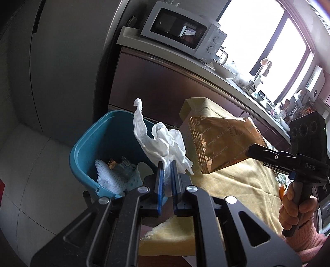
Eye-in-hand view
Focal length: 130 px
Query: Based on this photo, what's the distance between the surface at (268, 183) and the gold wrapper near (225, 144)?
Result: around 26.4 centimeters
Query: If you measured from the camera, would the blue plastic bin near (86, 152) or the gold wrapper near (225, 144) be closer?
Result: the gold wrapper
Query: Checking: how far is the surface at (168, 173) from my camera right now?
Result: around 11.3 centimeters
